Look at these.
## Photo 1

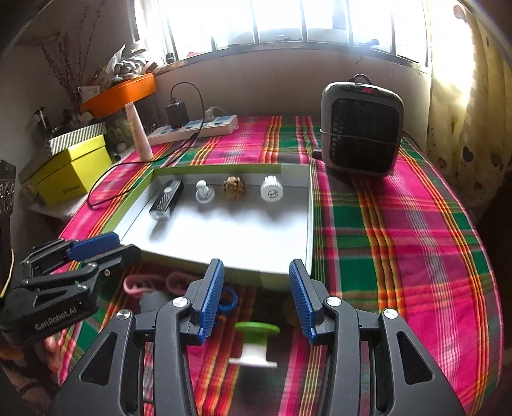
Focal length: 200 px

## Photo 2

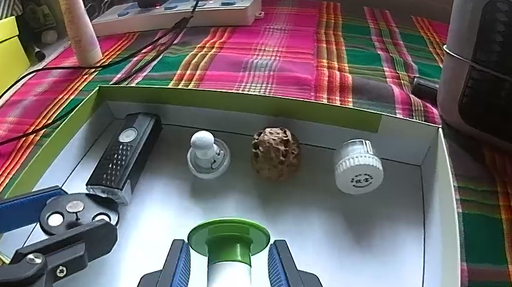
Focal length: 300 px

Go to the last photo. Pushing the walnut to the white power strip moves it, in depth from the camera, farther
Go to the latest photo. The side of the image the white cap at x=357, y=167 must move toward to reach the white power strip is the left.
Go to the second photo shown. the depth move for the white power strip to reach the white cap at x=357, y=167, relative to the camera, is closer
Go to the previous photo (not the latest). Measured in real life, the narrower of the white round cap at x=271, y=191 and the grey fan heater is the white round cap.
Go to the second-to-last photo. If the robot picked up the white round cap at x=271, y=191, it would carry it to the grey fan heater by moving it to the right in the frame.
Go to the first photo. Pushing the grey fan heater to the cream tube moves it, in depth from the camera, farther
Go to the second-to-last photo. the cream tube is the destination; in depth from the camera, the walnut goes farther
